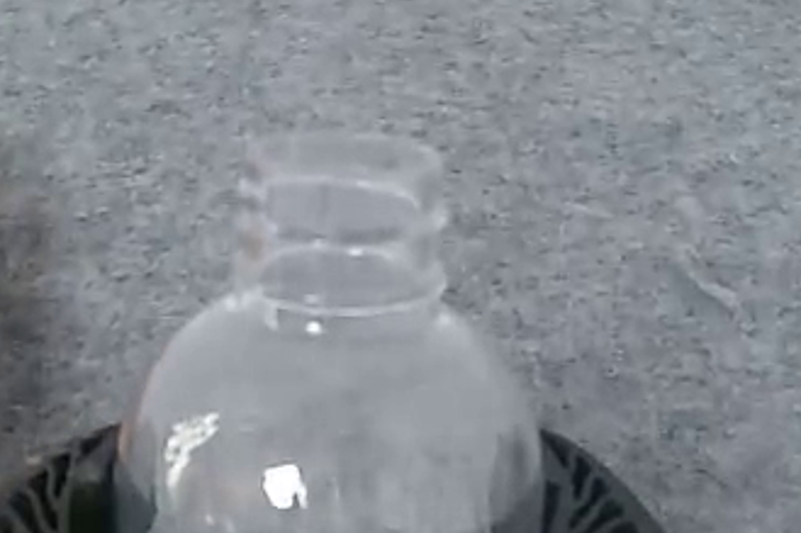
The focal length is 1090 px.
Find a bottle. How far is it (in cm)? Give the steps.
Pixel: (327, 475)
Endpoints: (115, 475), (539, 475)
Apparent size = 539 − 115 = 424 px
Actual size ≈ 4.4 cm
Depth = focal length × actual size ÷ apparent size = 1090 × 4.4 ÷ 424 = 11.3 cm
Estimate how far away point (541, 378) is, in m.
0.30
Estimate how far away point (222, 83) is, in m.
0.40
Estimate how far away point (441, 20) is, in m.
0.41
